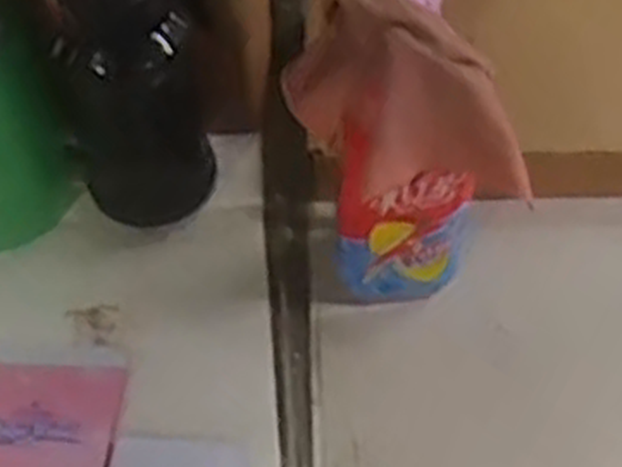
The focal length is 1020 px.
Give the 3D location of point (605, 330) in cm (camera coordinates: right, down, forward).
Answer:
(21.8, 7.1, 74.0)

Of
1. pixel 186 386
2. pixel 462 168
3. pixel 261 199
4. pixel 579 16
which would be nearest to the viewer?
pixel 462 168

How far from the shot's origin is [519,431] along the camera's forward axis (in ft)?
2.264

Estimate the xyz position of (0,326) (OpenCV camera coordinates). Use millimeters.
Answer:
(-219, 66, 746)

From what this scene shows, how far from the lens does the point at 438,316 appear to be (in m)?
0.736

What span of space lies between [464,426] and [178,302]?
0.739 ft

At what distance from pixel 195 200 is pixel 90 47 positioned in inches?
5.84

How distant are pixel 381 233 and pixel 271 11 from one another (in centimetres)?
25.1

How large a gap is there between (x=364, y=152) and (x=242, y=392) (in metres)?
0.189

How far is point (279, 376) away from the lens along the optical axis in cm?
71.1

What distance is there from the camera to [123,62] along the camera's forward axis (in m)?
0.697

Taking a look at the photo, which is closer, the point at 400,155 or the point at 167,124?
the point at 400,155

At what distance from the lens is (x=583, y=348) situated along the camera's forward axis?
2.401 feet

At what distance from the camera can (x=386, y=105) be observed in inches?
24.43

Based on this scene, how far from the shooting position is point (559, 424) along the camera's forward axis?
27.30 inches

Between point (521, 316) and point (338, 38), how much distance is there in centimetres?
25.4

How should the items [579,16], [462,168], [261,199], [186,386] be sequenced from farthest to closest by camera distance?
[579,16]
[261,199]
[186,386]
[462,168]

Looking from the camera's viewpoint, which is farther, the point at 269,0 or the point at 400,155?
the point at 269,0

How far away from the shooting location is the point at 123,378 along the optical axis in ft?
2.335

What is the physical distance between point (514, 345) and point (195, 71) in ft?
0.996

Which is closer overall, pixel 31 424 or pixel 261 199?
pixel 31 424

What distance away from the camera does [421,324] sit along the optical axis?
28.77 inches

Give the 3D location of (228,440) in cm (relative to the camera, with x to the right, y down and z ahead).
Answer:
(-5.4, 13.7, 68.0)
